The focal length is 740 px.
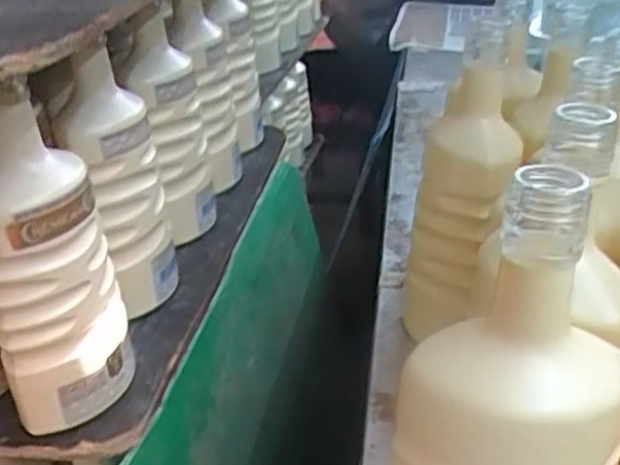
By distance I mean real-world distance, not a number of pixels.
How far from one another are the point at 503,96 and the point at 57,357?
374 mm

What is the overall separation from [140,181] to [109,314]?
11.2 centimetres

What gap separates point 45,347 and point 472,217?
29.4 cm

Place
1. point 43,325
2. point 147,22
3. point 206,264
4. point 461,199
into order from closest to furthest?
point 43,325 < point 461,199 < point 147,22 < point 206,264

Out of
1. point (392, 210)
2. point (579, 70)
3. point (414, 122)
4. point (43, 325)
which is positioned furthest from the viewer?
point (414, 122)

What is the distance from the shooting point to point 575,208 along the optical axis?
0.902ft

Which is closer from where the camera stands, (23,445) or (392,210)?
(23,445)

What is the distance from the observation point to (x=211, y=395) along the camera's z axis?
0.605 meters

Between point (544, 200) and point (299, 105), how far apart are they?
38.21 inches

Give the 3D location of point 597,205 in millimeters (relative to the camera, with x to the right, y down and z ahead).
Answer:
(159, -15, 422)

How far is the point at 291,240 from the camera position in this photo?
835mm

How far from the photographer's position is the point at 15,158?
1.409ft

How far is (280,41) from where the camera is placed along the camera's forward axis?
0.980 meters

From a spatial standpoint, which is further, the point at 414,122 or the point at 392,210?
the point at 414,122

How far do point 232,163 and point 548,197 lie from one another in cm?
52.6

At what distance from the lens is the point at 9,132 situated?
0.428 m

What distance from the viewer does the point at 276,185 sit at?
817 millimetres

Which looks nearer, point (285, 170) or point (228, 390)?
point (228, 390)

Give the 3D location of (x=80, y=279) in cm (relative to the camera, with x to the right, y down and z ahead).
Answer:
(-14.6, 3.0, 46.8)

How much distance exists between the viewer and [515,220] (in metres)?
0.286

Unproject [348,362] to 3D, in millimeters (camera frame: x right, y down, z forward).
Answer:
(58, 199, 1147)

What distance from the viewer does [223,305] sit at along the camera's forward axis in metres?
0.658
